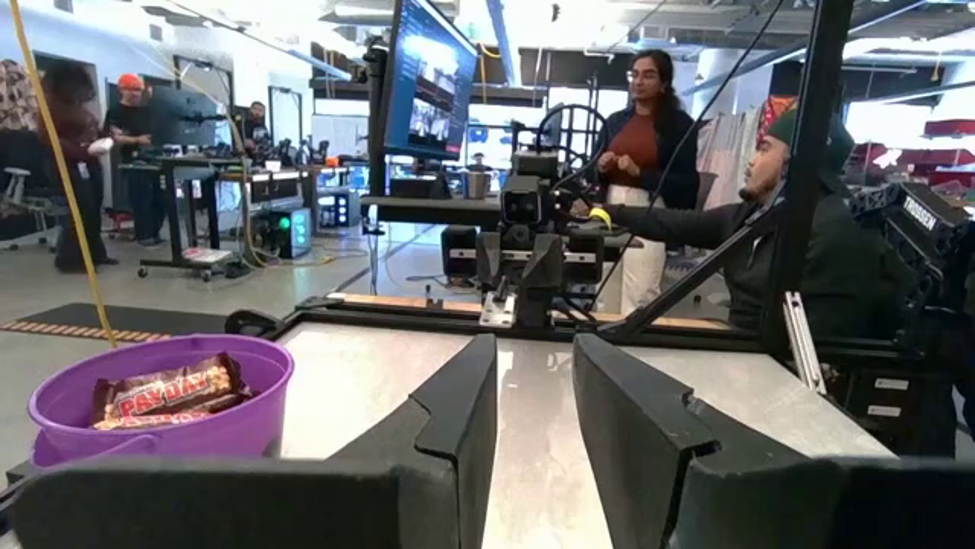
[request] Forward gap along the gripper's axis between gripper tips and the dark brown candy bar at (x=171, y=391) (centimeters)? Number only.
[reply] 19.7
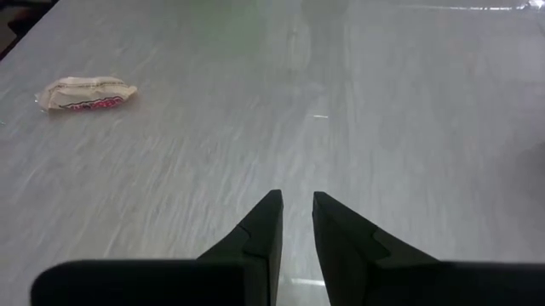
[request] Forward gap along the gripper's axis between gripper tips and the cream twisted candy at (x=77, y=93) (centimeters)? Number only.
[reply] 14.0
